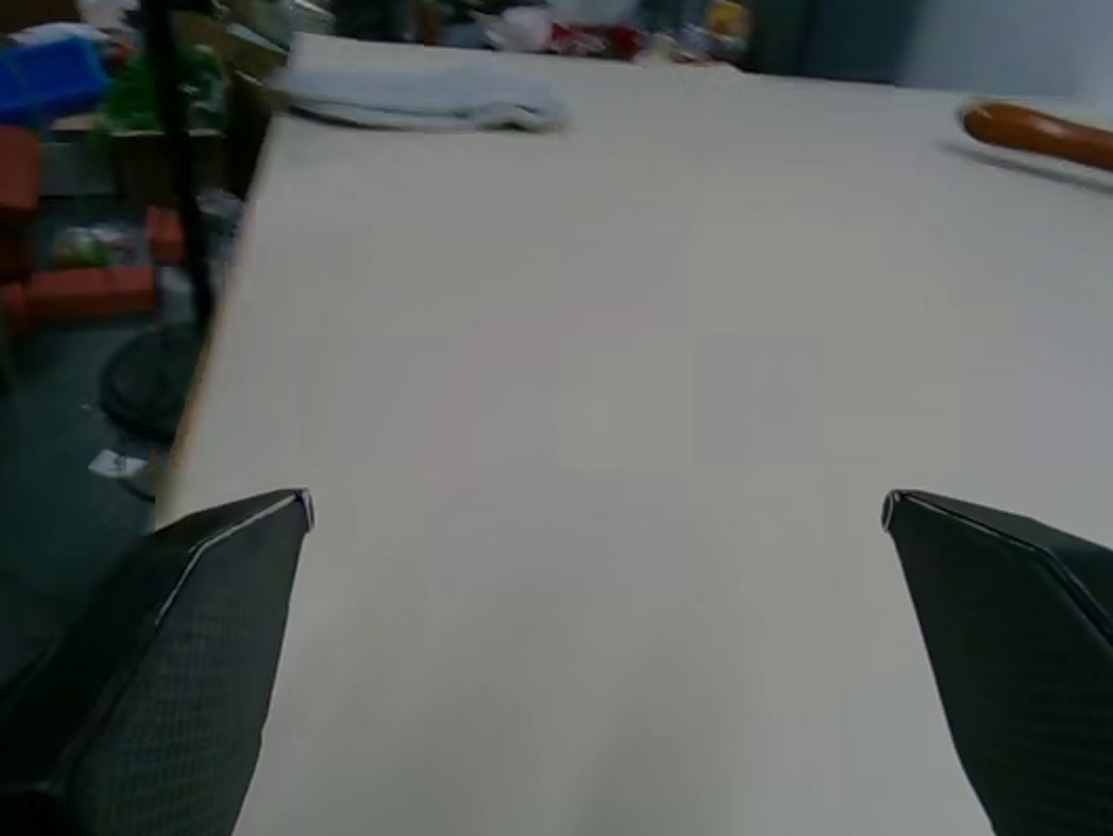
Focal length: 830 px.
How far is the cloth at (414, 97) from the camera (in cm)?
57.6
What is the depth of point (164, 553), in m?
0.07
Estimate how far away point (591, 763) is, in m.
0.17
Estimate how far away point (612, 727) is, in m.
0.18
